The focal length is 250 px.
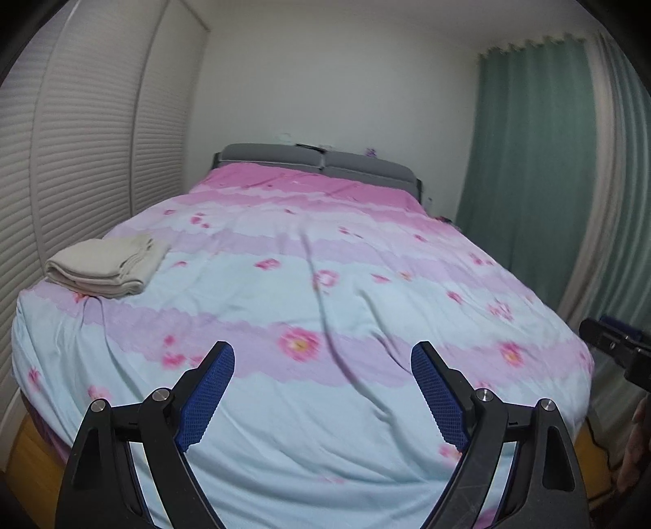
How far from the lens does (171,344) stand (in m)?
0.34

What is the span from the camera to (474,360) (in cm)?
41.8

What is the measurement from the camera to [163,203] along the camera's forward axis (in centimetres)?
95.4

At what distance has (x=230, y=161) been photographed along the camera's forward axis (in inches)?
72.16

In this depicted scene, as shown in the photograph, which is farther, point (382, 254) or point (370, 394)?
point (382, 254)

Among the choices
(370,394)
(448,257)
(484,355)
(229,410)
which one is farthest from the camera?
(448,257)

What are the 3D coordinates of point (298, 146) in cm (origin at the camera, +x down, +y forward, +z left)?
(-113.8, 198.1, 20.6)

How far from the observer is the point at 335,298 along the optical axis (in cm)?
54.3

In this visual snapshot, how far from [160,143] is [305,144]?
1309 mm

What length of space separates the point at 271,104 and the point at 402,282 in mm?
2176

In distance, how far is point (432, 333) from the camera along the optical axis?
482 mm

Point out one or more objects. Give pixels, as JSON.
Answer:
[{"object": "cream pants", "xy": [108, 265]}]

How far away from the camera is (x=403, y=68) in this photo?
5.717ft

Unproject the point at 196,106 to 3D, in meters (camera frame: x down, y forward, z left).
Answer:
(-1.659, 1.801, 1.225)

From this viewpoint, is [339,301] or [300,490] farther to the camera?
[339,301]

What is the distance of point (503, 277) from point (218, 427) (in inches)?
39.99

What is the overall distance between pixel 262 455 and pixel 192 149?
2578 mm

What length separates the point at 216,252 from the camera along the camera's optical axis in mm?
636
